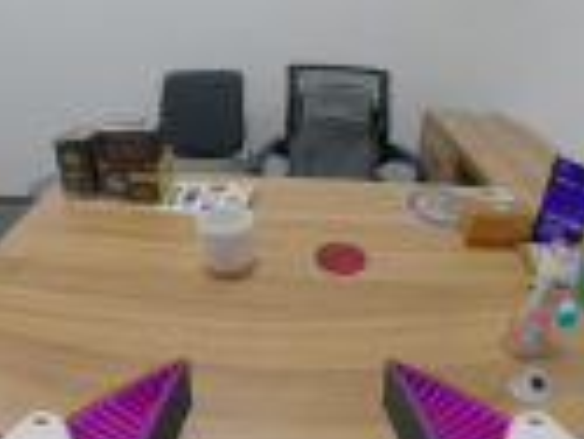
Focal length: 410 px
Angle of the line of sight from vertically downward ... 59 deg
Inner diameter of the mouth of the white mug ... 8.5 centimetres
